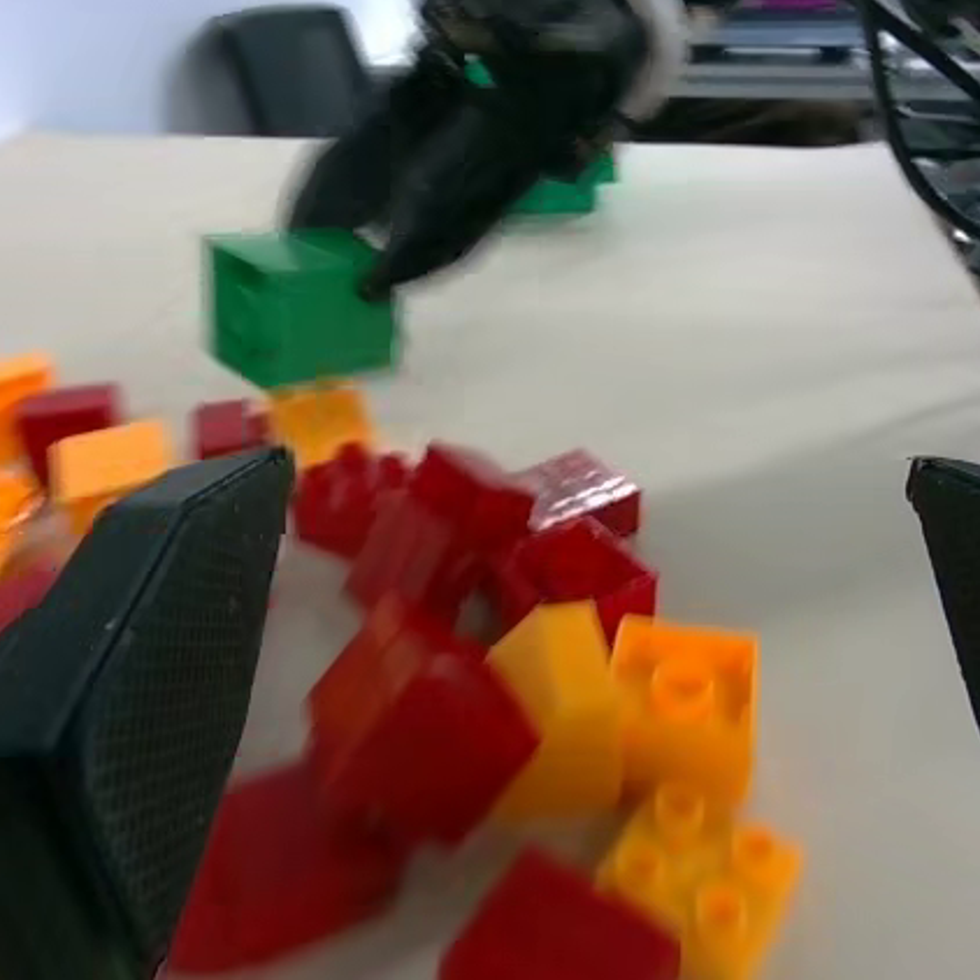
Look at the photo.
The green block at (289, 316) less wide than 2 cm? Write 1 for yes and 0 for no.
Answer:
0
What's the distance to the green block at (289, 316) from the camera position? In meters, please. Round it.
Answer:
The camera is 0.25 m from the green block at (289, 316).
